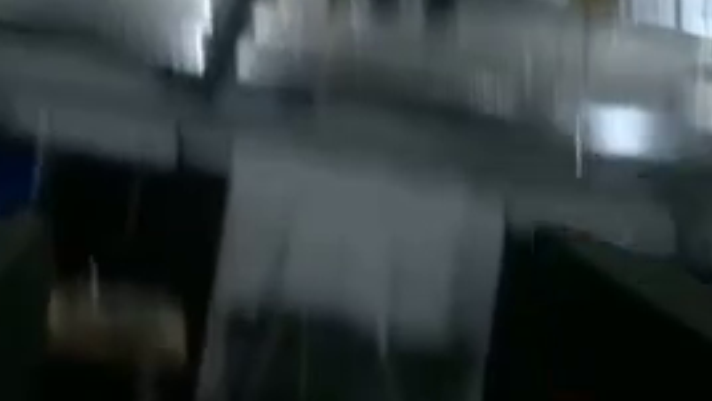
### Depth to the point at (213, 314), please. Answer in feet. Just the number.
13.2

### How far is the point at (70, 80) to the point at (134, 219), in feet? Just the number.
2.7

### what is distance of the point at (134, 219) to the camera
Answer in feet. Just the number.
13.0

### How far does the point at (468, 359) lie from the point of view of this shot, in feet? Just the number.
14.2

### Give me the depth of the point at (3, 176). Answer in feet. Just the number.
12.5

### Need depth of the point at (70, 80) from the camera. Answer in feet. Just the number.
13.7

